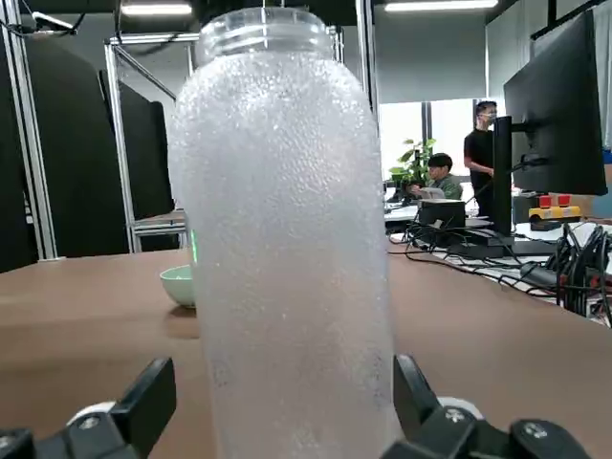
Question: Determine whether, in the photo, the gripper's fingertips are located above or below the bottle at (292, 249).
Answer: below

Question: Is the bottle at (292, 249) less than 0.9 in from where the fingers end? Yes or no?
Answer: no

